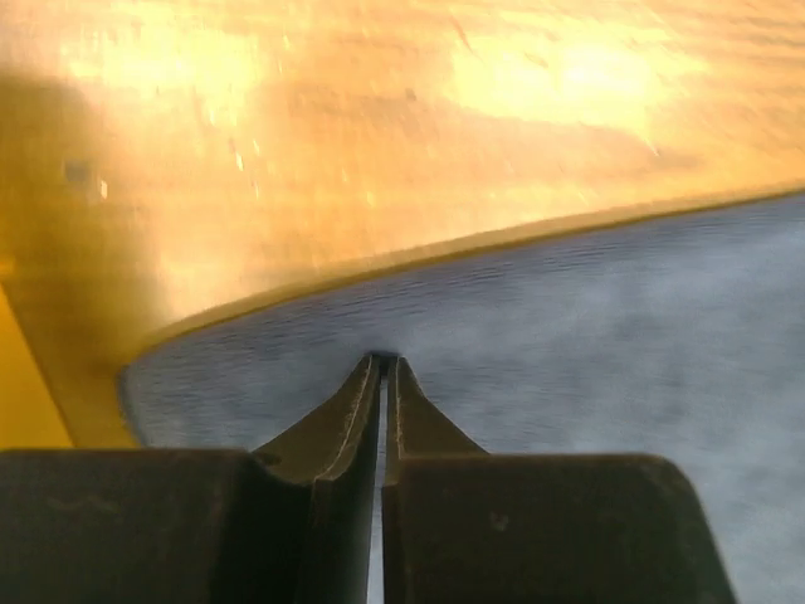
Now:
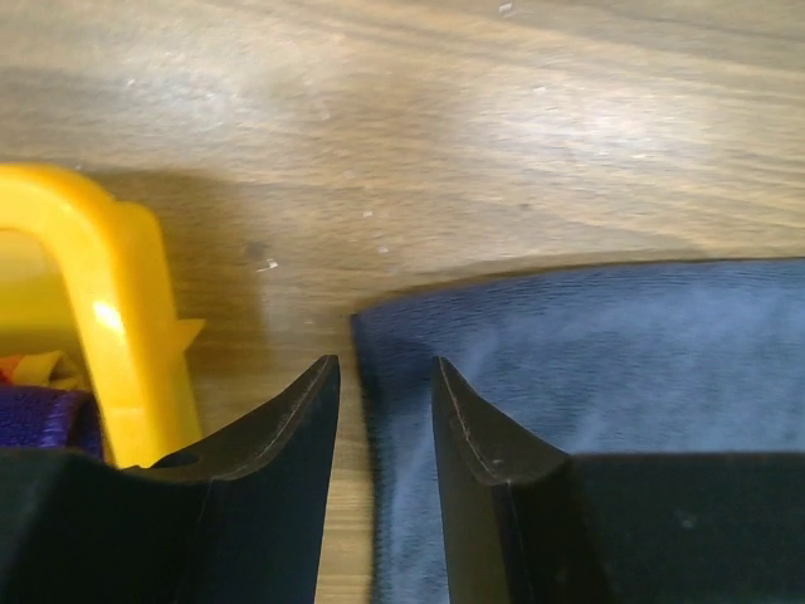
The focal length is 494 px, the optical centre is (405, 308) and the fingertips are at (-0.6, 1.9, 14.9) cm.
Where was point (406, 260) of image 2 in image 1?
[270, 177]
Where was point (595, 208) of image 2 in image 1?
[498, 93]
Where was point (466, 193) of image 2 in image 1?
[333, 82]
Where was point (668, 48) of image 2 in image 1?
out of view
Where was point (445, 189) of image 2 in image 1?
[308, 78]
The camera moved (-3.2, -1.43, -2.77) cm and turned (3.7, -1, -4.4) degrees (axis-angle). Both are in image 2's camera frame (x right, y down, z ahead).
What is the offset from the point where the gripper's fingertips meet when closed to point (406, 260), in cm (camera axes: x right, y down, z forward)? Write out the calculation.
Same point in image 1: (270, 177)
Lens distortion: small
With the camera's turn undone = (270, 177) rotated by (-3.7, 1, 4.4) degrees = (290, 202)
Parallax in x = 290 - 406 = -116 px
Pixels from centre = 290 - 405 = -115 px
Depth = (focal length * move right - pixels from centre * move ahead) / parallax = (494 * (-3.2) - (-115) * (-2.77)) / (-116) = (-1580.8 - 318.55) / (-116) = -1899.35 / (-116) = 16.4 cm
Right of the camera = (x - centre x) * depth / focal length = (406 - 405) * 16.4 / 494 = 0.0 cm
Down from the camera = (y - centre y) * depth / focal length = (260 - 308) * 16.4 / 494 = -1.6 cm
Offset = (right, down, depth) - fingertips = (0.0, -1.6, 16.4) - (-0.6, 1.9, 14.9) = (0.6, -3.5, 1.5) cm
Between the fingers? no
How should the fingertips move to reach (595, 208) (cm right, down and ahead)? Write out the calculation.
Same point in image 1: (498, 93)
Lens distortion: small
With the camera's turn undone = (498, 93) rotated by (-3.7, 1, 4.4) degrees = (519, 137)
Parallax in x = 519 - 595 = -76 px
Pixels from centre = 519 - 405 = 114 px
Depth = (focal length * move right - pixels from centre * move ahead) / parallax = (494 * (-3.2) - 114 * (-2.77)) / (-76) = (-1580.8 - (-315.78)) / (-76) = -1265.02 / (-76) = 16.6 cm
Right of the camera = (x - centre x) * depth / focal length = (595 - 405) * 16.6 / 494 = 6.4 cm
Down from the camera = (y - centre y) * depth / focal length = (208 - 308) * 16.6 / 494 = -3.4 cm
Offset = (right, down, depth) - fingertips = (6.4, -3.4, 16.6) - (-0.6, 1.9, 14.9) = (7.0, -5.3, 1.7) cm
Between the fingers? no
